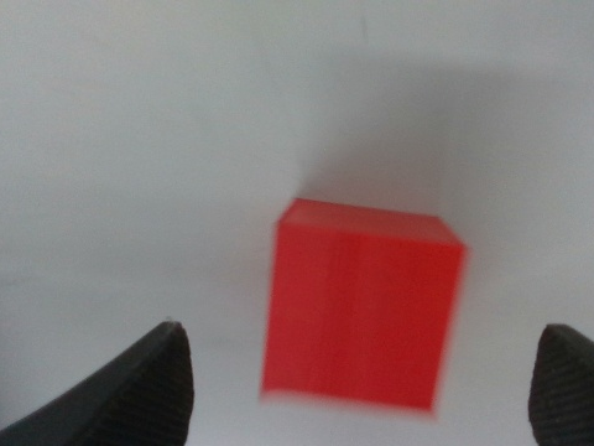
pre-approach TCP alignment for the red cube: right by 0.4 centimetres and up by 1.5 centimetres
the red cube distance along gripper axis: 2.7 centimetres
